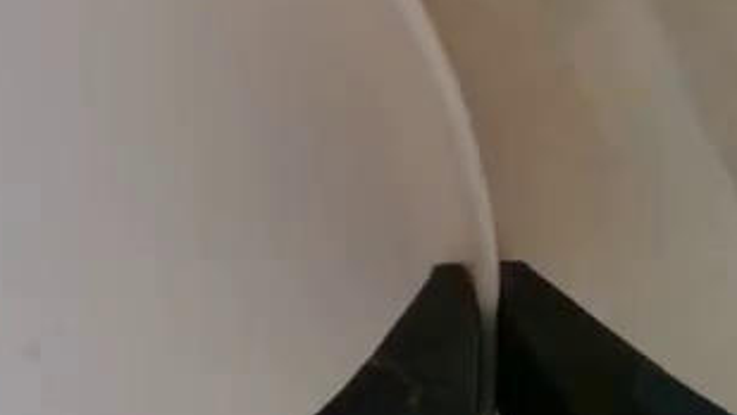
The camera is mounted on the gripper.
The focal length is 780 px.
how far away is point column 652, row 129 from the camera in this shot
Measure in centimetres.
13.8 centimetres

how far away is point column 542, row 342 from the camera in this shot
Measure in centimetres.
7.9 centimetres

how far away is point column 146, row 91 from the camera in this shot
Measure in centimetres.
12.9 centimetres

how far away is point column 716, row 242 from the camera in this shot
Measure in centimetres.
14.4 centimetres

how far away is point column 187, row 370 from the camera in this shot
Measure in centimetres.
14.0 centimetres

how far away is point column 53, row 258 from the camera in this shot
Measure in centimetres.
14.0 centimetres

